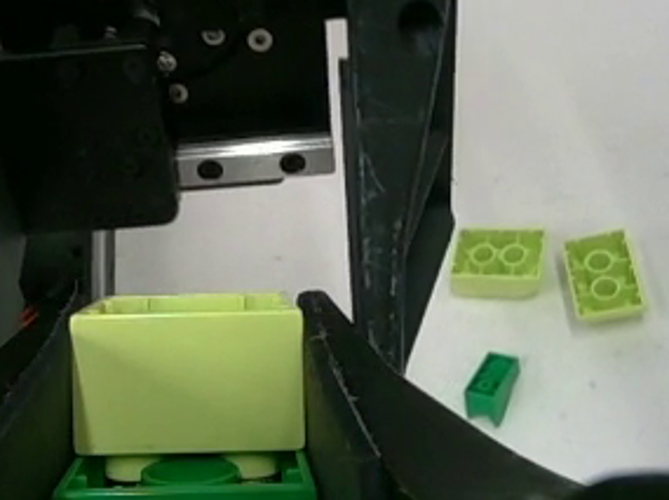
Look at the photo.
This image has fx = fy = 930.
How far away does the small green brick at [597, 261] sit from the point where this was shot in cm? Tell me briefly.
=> The distance between the lens and the small green brick at [597, 261] is 46.3 cm.
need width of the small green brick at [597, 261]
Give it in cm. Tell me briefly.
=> Edge to edge, the small green brick at [597, 261] spans 3.2 cm.
